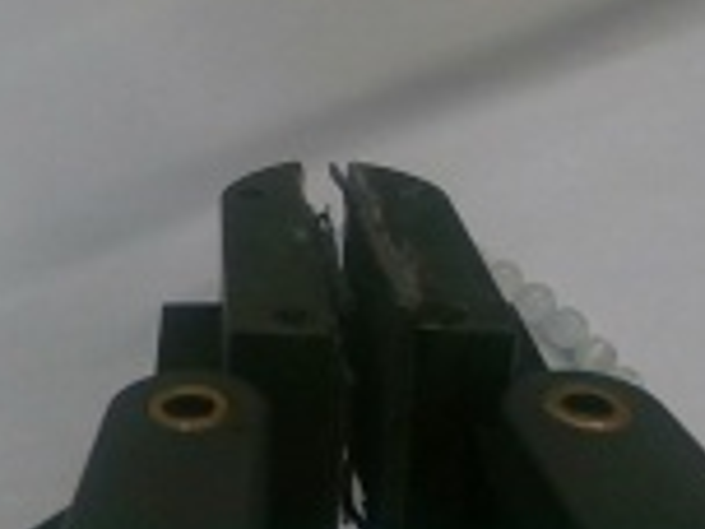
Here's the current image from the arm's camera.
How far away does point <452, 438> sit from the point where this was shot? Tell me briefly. About 83 mm from the camera.
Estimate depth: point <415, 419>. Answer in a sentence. Its depth is about 82 mm.
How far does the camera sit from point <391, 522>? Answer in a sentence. It's roughly 87 mm from the lens.
